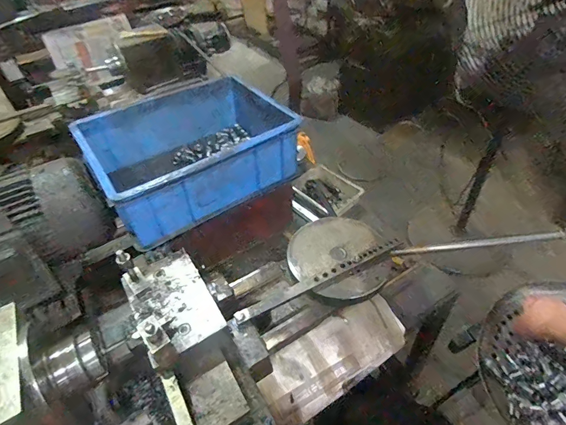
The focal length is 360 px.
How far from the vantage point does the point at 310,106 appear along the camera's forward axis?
2661 millimetres

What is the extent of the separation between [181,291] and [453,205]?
1683 mm

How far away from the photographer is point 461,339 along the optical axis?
73.7cm

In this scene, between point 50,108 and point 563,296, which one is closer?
point 563,296

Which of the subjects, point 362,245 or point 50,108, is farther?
point 50,108

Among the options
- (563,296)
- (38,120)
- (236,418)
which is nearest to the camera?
(236,418)

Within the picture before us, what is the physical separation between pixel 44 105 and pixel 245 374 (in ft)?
4.036

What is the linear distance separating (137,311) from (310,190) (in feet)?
1.920

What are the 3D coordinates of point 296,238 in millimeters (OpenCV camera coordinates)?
(27, 50, 698)

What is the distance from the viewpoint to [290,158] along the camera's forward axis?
0.807 m

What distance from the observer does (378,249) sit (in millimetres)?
662

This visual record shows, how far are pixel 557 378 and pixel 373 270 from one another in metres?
0.337

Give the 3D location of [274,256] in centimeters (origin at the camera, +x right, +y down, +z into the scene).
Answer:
(-2.2, 10.9, 87.8)

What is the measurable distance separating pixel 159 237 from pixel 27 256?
237 mm

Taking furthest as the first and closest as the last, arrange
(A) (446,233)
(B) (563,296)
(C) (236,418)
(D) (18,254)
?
(A) (446,233), (B) (563,296), (D) (18,254), (C) (236,418)

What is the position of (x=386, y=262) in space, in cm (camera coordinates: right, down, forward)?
(19.1, 9.2, 65.8)

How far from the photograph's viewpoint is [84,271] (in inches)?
28.73

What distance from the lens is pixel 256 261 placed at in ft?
2.826

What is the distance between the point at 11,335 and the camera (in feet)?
1.403

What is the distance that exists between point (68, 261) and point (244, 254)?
367 mm

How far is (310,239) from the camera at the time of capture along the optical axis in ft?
2.303

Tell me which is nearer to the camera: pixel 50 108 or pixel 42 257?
pixel 42 257

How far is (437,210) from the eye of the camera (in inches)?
77.00
